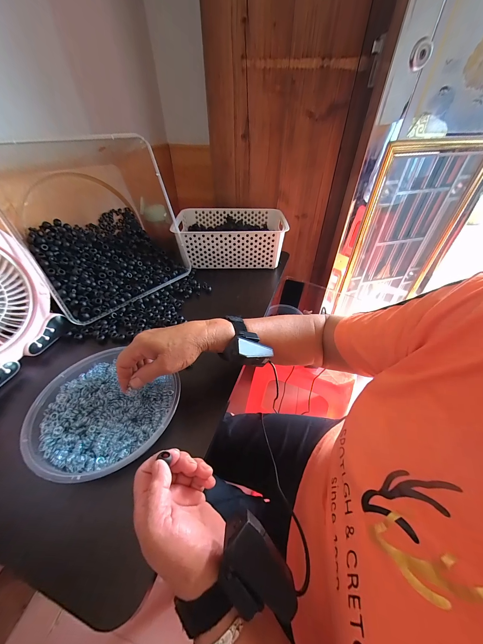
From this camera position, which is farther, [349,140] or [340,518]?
[349,140]

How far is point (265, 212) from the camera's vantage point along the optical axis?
2.394ft

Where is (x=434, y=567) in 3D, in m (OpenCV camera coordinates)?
(0.118, 0.151, 0.142)

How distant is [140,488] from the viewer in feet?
0.757

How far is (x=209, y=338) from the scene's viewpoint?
311mm

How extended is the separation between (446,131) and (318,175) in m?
0.316

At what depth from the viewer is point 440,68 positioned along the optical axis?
19.55 inches

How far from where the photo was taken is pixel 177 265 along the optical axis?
59.6 centimetres

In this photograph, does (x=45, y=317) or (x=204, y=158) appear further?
(x=204, y=158)

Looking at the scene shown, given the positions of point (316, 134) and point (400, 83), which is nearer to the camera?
point (400, 83)

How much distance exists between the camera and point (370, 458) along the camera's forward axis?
0.217m

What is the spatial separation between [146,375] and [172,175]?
87.5 cm

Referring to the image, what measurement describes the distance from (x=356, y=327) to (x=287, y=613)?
0.920 feet

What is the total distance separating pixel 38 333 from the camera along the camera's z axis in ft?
1.359

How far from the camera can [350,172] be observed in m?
0.717

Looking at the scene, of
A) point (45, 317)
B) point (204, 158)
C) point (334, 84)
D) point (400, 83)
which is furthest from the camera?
point (204, 158)

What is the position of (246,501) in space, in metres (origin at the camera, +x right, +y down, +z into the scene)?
(0.009, 0.330, 0.423)

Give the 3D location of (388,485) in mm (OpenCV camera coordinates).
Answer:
(122, 136, 191)

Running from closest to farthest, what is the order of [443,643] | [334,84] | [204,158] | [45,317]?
[443,643], [45,317], [334,84], [204,158]

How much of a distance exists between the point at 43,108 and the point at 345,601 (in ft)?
3.511

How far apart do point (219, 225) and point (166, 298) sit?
1.144 feet

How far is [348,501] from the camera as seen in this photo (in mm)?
212

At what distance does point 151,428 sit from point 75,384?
0.136m
